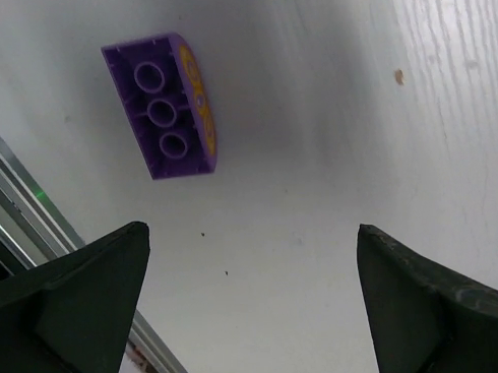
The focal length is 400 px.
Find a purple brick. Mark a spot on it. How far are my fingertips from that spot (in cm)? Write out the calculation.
Where the fingertips would meet: at (250, 232), depth ~ 14.9 cm
Purple brick: at (156, 74), depth ~ 17.0 cm
Forward = object depth - fingertip depth = 17.0 - 14.9 = 2.1 cm
Right of the fingertips ~ -4.1 cm
Down from the fingertips ~ -6.5 cm
Distance = sqrt(forward**2 + right**2 + down**2) = sqrt(2.1**2 + (-4.1)**2 + (-6.5)**2) = 8.0 cm
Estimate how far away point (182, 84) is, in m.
0.172
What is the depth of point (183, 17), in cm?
17.3
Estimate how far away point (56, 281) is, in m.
0.089
